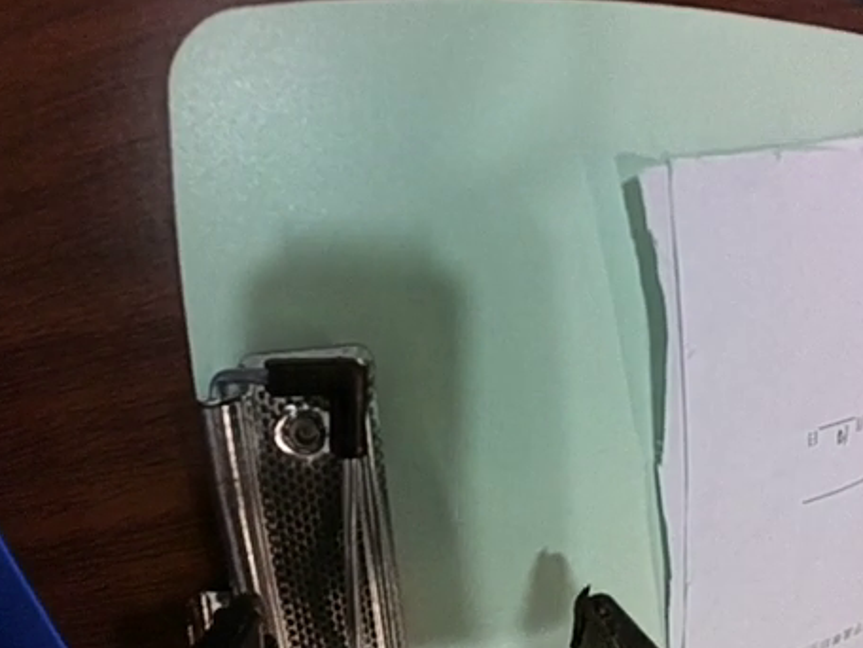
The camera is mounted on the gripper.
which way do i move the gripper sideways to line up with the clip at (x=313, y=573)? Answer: Left.
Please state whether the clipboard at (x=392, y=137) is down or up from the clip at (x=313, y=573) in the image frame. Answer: Up.
